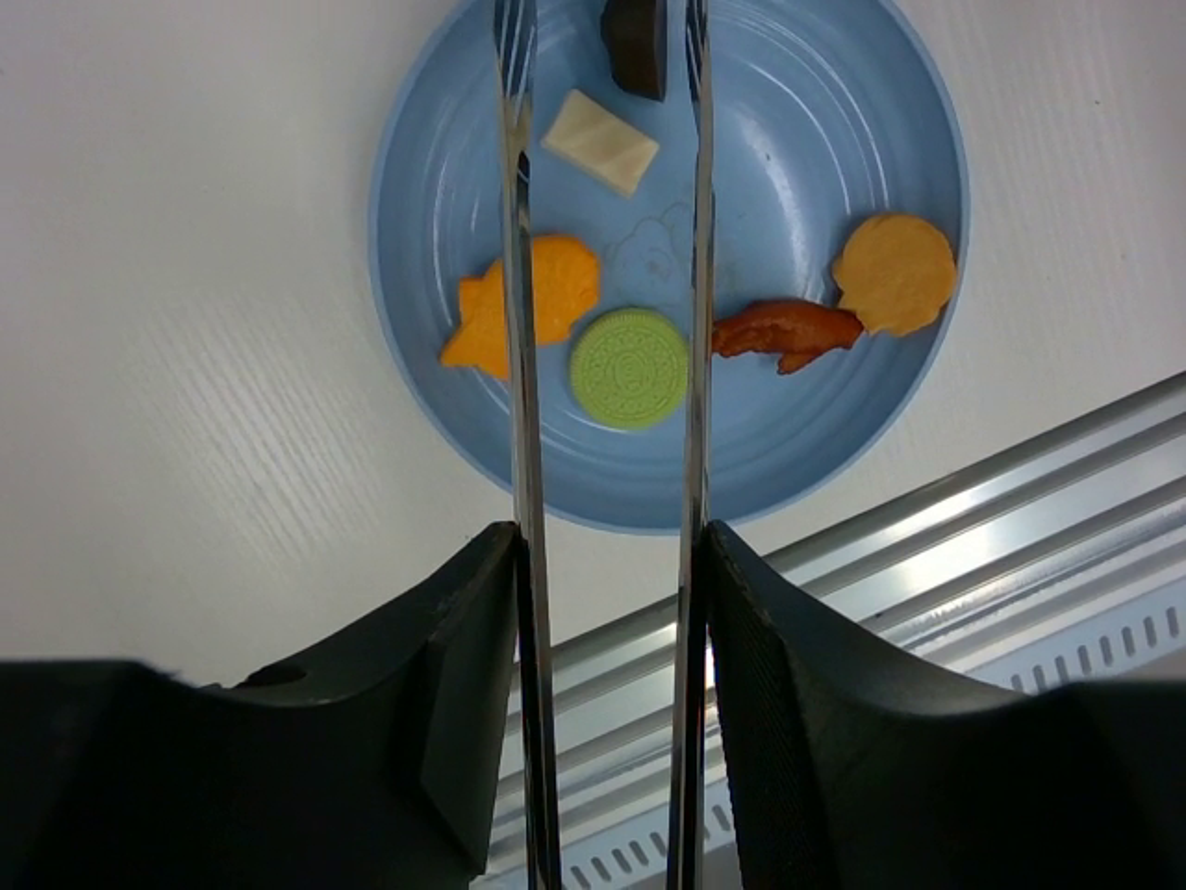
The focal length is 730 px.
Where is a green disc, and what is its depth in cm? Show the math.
Location: (629, 368)
Edge pixels: (628, 308), (628, 431)
Size in pixels = 431 - 308 = 123 px
Real size ≈ 4.5 cm
Depth = focal length * real size / size in pixels = 730 * 4.5 / 123 = 26.7 cm
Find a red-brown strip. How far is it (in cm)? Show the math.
Location: (784, 332)
Edge pixels: (712, 337), (857, 337)
Size in pixels = 857 - 712 = 145 px
Real size ≈ 5.3 cm
Depth = focal length * real size / size in pixels = 730 * 5.3 / 145 = 26.7 cm
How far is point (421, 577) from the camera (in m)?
0.298
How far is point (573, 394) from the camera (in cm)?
27.0
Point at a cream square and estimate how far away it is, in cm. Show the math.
Location: (601, 141)
Edge pixels: (558, 116), (646, 171)
Size in pixels = sqrt((646 - 558)^2 + (171 - 116)^2) = 104 px
Real size ≈ 3.3 cm
Depth = focal length * real size / size in pixels = 730 * 3.3 / 104 = 23.2 cm
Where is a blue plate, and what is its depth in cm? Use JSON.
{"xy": [871, 112], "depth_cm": 24.3}
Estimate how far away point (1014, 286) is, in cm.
27.9
